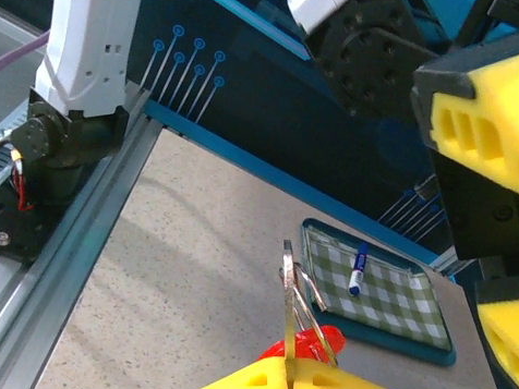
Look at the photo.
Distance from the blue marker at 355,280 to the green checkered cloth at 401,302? Estimated: 118 millimetres.
